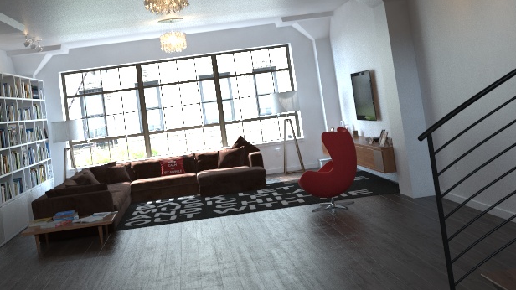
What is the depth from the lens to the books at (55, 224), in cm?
933.0
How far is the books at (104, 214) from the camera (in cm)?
970.1
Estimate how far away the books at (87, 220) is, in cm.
934.8
